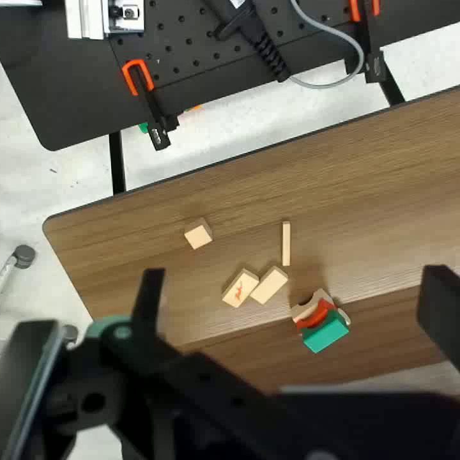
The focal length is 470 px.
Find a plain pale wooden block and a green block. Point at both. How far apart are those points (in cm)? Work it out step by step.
Plain pale wooden block: at (287, 224), depth ≈ 68.6 cm
Green block: at (321, 336), depth ≈ 68.6 cm
Difference in the image plane ≈ 17.1 cm
Depth difference = 68.6 - 68.6 = 0.0 cm
Straight-line distance = √(difference in the image plane² + depth difference²) = √(17.1² + 0.0²) = 17.1 cm
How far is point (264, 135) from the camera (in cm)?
135.7
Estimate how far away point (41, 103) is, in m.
0.60
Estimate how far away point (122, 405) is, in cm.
11.5
